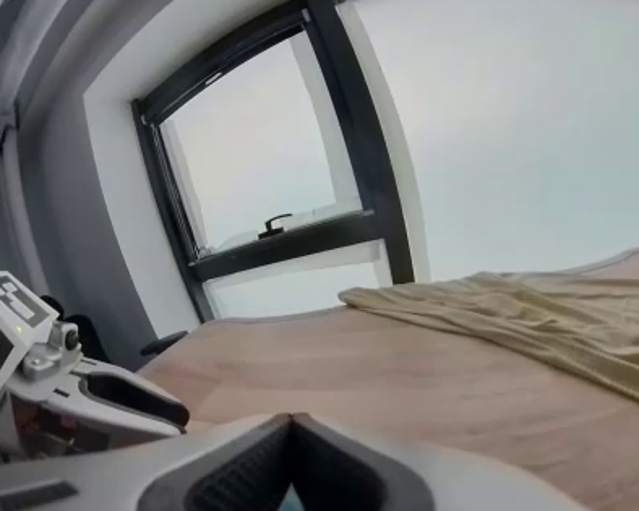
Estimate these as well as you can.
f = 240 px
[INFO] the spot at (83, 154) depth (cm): 73.3
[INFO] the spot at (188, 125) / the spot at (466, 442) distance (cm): 134.4
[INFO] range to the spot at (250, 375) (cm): 38.4
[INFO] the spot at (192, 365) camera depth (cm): 46.2
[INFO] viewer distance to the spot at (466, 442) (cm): 17.8
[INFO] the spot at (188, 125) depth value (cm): 98.9
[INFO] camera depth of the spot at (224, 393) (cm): 34.4
